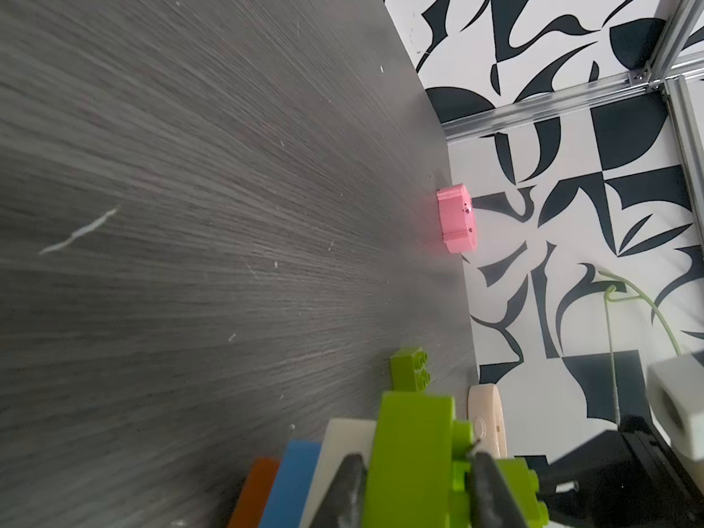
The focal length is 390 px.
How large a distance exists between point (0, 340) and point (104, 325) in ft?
0.07

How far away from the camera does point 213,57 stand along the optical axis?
17.3 cm

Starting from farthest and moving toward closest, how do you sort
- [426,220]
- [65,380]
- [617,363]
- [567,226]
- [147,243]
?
[567,226], [617,363], [426,220], [147,243], [65,380]

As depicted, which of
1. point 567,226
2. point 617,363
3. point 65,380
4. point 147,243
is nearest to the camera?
point 65,380

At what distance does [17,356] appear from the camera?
99 millimetres

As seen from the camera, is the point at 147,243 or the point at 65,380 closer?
the point at 65,380

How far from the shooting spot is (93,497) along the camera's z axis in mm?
108

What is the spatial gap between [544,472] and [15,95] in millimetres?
259

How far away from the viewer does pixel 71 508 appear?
0.10 metres

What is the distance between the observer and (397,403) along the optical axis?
0.302 ft

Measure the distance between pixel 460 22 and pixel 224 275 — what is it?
562 mm

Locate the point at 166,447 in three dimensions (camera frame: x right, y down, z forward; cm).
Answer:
(-5.4, 5.2, 12.7)

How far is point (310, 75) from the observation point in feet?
0.83

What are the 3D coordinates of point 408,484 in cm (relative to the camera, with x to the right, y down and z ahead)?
(1.3, 4.4, 8.1)

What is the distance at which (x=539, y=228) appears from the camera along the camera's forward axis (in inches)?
28.71

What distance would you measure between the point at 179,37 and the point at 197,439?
13.7 centimetres

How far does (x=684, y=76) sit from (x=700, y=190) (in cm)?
20.9

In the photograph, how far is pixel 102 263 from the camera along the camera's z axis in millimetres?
119

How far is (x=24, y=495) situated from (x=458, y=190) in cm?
57.6

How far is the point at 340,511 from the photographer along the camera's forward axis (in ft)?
0.24

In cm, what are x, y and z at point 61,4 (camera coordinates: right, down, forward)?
(-7.9, -6.7, 11.9)

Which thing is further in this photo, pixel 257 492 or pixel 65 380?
pixel 257 492

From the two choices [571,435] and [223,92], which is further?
[571,435]
